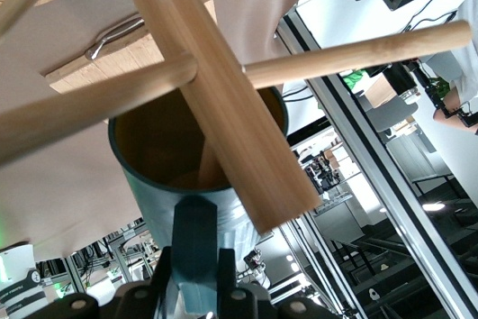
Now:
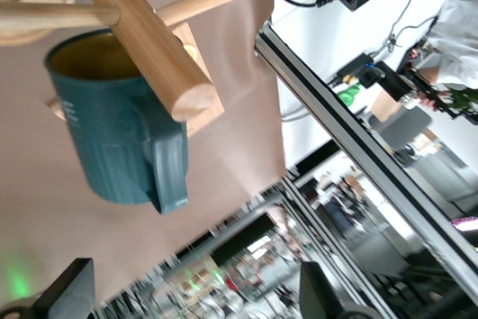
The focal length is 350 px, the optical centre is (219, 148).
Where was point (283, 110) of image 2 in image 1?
[285, 90]
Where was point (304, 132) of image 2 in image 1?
[299, 111]
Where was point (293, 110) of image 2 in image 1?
[295, 91]
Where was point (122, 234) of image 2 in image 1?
[102, 196]
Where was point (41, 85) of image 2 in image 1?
[37, 53]
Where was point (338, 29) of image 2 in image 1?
[360, 16]
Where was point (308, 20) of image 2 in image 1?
[334, 4]
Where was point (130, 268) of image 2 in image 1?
[104, 224]
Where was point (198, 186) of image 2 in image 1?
hidden
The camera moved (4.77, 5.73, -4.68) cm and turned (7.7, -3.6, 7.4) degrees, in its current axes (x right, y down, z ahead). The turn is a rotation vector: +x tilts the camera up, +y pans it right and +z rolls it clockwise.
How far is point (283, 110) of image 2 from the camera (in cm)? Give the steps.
Match in image 1: (285, 90)
Lens distortion: small
With the camera's turn undone = (285, 90) rotated by (-7.7, 3.6, -7.4) degrees = (302, 128)
Disparity in x = 302 - 283 = 19 px
Pixels from centre = 302 - 219 = 83 px
Depth = (focal length * move right - pixels from centre * move ahead) / disparity = (350 * 4.77 - 83 * (-4.68)) / 19 = (1669.5 - (-388.44)) / 19 = 2057.94 / 19 = 108.3 cm
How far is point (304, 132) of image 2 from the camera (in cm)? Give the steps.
Match in image 1: (299, 111)
Lens distortion: small
With the camera's turn undone = (299, 111) rotated by (-7.7, 3.6, -7.4) degrees = (319, 146)
Disparity in x = 319 - 304 = 15 px
Pixels from centre = 319 - 219 = 100 px
Depth = (focal length * move right - pixels from centre * move ahead) / disparity = (350 * 4.77 - 100 * (-4.68)) / 15 = (1669.5 - (-468)) / 15 = 2137.5 / 15 = 142.5 cm
